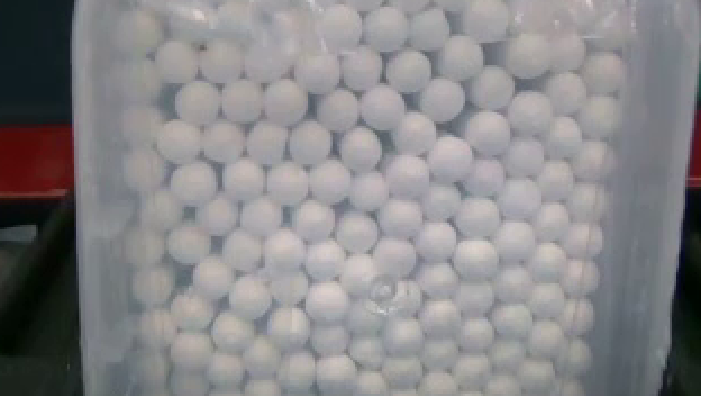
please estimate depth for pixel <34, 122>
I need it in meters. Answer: Approx. 0.358 m
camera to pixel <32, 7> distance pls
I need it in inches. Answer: Approx. 17.2 in
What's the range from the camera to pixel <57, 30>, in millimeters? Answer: Approx. 422 mm
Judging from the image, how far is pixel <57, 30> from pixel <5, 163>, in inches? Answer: Approx. 4.0 in
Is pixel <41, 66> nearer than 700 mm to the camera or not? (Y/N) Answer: Y
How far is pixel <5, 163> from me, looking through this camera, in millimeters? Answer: Approx. 360 mm
